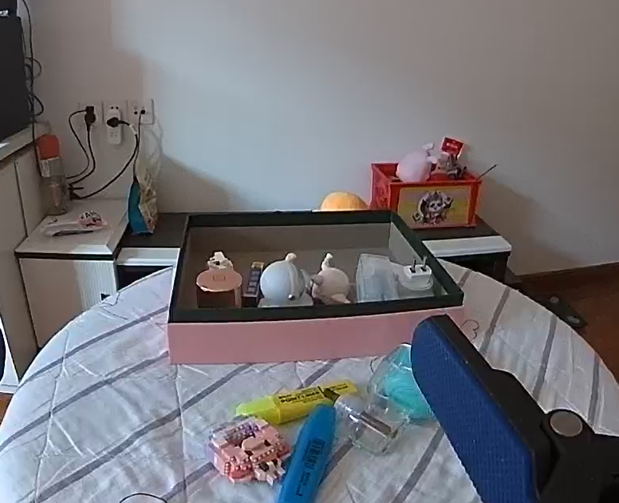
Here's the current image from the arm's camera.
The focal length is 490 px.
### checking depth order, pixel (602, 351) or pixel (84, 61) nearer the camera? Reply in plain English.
Between pixel (84, 61) and pixel (602, 351), the nearer to the camera turns out to be pixel (84, 61).

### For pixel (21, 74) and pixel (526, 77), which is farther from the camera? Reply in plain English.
Of pixel (21, 74) and pixel (526, 77), the one sitting further away is pixel (526, 77).

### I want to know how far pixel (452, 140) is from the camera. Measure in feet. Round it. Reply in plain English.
Pixel (452, 140) lies at roughly 5ft from the camera.

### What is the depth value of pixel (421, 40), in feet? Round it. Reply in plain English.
Pixel (421, 40) sits 5ft from the camera.

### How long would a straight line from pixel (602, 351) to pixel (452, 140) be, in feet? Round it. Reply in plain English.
In the real scene, pixel (602, 351) and pixel (452, 140) are separated by 3ft, point to point.

